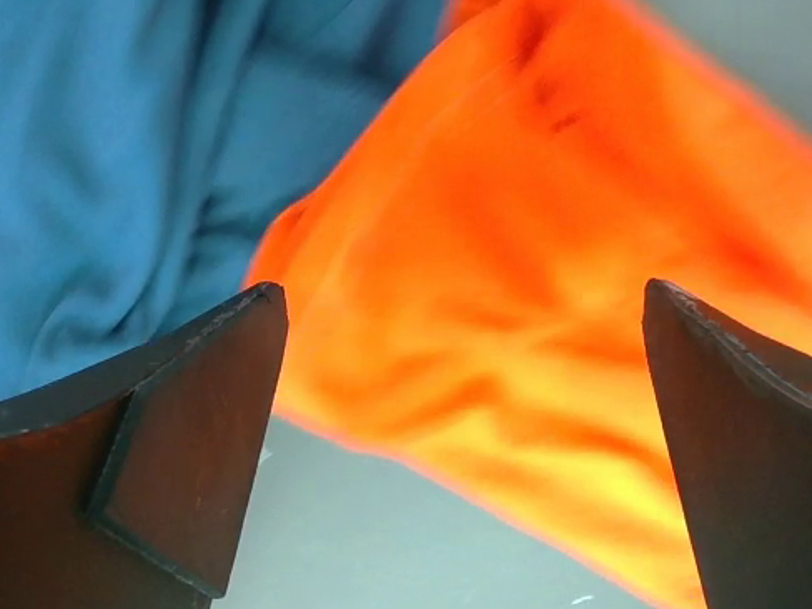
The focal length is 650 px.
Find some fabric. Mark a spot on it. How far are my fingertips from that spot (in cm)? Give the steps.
Where the fingertips would meet: pixel (461, 297), depth ≈ 14.9 cm
Fabric: pixel (566, 158), depth ≈ 19.3 cm
Ahead = object depth - fingertip depth = 19.3 - 14.9 = 4.4 cm
Right of the fingertips ≈ 3.1 cm
Down from the fingertips ≈ -3.5 cm
Distance = sqrt(ahead^2 + right^2 + down^2) = sqrt(4.4^2 + 3.1^2 + (-3.5)^2) = 6.4 cm
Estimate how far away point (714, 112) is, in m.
0.190
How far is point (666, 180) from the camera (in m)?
0.192
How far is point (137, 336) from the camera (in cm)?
18.6
